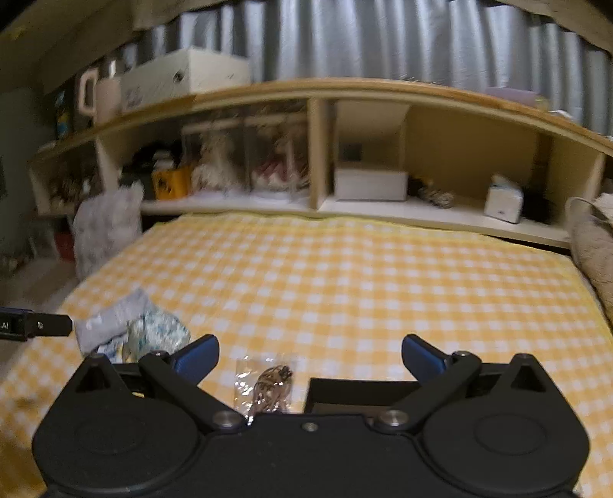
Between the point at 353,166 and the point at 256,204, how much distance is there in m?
0.264

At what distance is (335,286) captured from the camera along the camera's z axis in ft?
1.467

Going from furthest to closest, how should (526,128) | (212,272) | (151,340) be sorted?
(526,128)
(212,272)
(151,340)

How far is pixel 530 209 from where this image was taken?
60.5 centimetres

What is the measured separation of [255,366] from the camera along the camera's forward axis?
32.7 cm

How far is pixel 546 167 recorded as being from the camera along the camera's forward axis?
0.622 meters

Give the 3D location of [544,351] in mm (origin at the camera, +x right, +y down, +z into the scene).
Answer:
(338, 124, 298)

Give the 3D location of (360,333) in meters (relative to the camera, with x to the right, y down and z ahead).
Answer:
(0.063, 0.090, 0.367)

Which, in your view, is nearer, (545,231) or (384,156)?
(545,231)

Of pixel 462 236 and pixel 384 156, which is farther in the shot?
pixel 384 156

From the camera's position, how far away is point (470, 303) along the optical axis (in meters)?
0.394

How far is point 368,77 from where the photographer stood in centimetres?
72.2

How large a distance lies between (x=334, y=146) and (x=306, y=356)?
513mm

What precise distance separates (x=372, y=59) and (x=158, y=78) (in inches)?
23.92

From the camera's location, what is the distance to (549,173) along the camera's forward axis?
2.019 feet

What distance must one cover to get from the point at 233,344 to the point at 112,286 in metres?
0.285

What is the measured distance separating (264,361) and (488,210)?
0.617 m

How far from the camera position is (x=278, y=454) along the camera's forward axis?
0.045 metres

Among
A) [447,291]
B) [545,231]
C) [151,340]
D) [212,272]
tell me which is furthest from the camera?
[545,231]

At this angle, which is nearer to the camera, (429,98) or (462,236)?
(429,98)

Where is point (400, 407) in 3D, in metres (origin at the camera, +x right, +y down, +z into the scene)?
(0.021, 0.034, 0.060)

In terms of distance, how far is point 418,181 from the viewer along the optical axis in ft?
2.316

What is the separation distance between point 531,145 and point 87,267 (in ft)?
4.520
